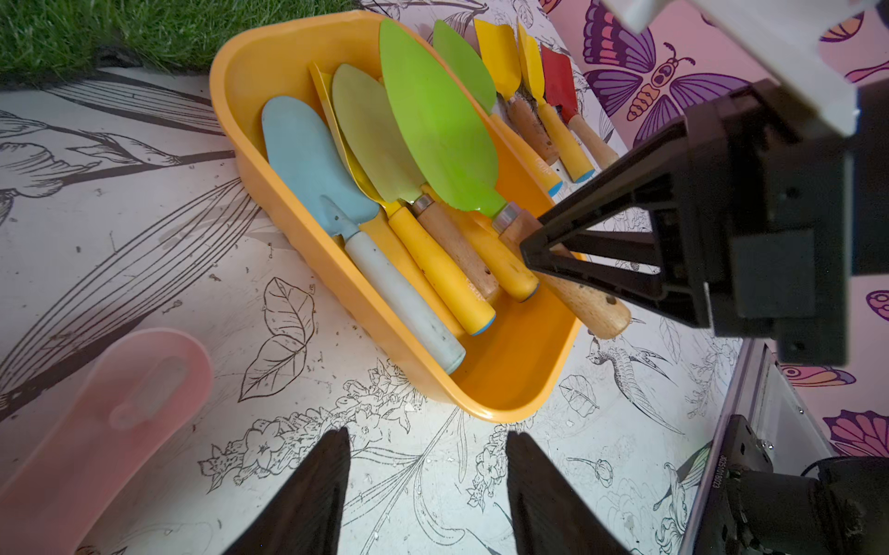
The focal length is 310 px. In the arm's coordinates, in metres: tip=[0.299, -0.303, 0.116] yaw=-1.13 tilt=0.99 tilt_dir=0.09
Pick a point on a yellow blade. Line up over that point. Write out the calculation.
Yellow blade: pixel (495, 35)
Going straight down, the gripper lands at: (344, 438)
Gap right in the image ≈ 0.128 m
Gap up in the image ≈ 0.407 m
Image right, in the arm's axes = (cos(yaw), sin(yaw)) = (cos(-1.13), sin(-1.13)) = (0.427, -0.904)
Image up, in the arm's axes = (-sin(yaw), cos(yaw)) = (0.904, 0.427)
Move = gap right × image right + gap up × image up = 0.128 × (0.427, -0.904) + 0.407 × (0.904, 0.427) = (0.423, 0.058) m
New position = tip + move = (0.299, -0.303) + (0.423, 0.058) = (0.722, -0.245) m
Distance to move = √(0.423² + 0.058²) = 0.427 m
Already lined up (within 0.02 m)? 0.427 ≥ 0.02, so no
